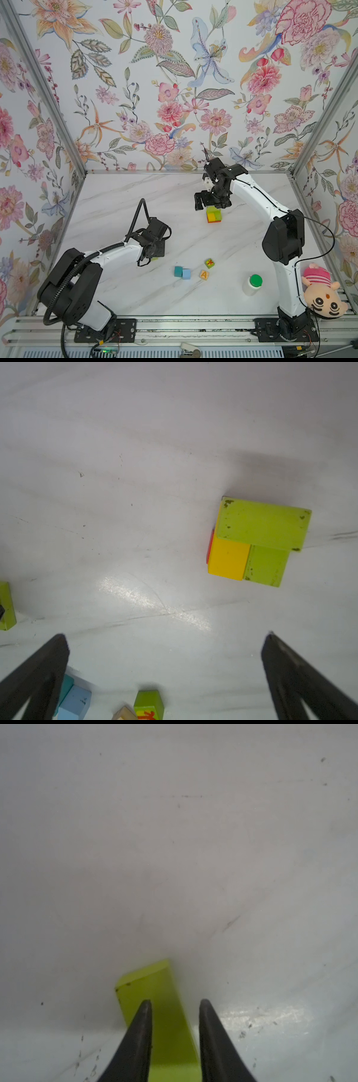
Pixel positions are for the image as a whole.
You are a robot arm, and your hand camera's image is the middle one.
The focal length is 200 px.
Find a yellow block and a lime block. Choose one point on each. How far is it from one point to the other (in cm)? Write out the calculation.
Yellow block: at (228, 560), depth ≈ 17.3 cm
Lime block: at (267, 565), depth ≈ 16.7 cm
Offset in the image plane ≈ 3.1 cm
Depth offset = 17.3 − 16.7 = 0.6 cm
Straight-line distance = √(offset in the image plane² + depth offset²) = √(3.1² + 0.6²) = 3.2 cm
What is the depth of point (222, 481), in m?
0.19
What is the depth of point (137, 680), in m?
0.26
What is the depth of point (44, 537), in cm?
24.3
